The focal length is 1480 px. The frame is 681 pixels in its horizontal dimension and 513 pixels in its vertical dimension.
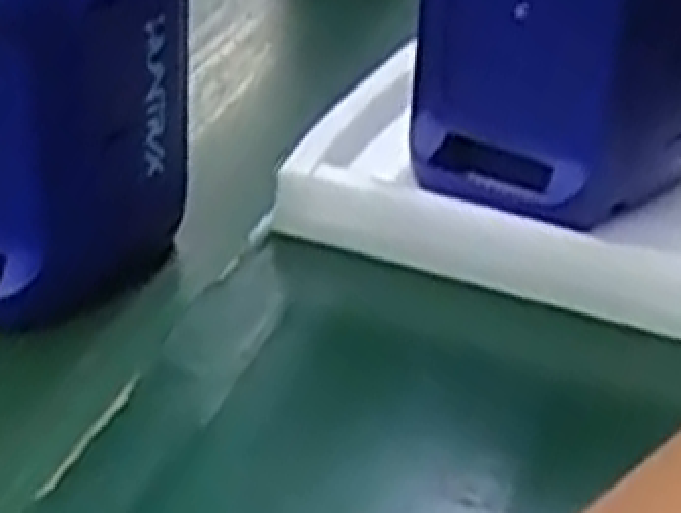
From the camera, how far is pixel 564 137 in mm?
921

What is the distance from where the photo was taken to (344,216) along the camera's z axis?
95.0 centimetres

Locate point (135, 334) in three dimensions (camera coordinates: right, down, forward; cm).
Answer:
(-11.2, 4.3, 80.4)

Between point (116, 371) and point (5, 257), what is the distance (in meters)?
0.11

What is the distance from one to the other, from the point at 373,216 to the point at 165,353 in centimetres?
19.9

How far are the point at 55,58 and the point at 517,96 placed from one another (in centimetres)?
29.8

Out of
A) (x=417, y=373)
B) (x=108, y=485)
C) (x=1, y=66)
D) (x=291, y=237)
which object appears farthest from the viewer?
(x=291, y=237)

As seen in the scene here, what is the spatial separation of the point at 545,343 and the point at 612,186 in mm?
121

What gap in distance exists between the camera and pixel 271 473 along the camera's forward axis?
0.73 meters

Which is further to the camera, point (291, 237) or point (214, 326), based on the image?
point (291, 237)

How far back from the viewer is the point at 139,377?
776 millimetres

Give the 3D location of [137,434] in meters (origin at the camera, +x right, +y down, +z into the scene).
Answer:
(-0.104, 0.091, 0.751)

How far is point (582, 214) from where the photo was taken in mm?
976

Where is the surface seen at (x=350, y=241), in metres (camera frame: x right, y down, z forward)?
(0.006, -0.010, 0.956)

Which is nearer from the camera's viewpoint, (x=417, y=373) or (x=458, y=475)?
(x=458, y=475)

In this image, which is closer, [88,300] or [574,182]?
[88,300]

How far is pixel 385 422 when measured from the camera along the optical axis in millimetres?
809

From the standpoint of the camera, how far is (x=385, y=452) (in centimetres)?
78.2

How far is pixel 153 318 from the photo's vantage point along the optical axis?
828 millimetres

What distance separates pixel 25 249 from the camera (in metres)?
0.84

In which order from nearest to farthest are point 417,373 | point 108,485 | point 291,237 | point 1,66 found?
1. point 108,485
2. point 1,66
3. point 417,373
4. point 291,237

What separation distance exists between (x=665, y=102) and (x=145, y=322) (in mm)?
344

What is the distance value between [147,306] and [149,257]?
5.5 centimetres
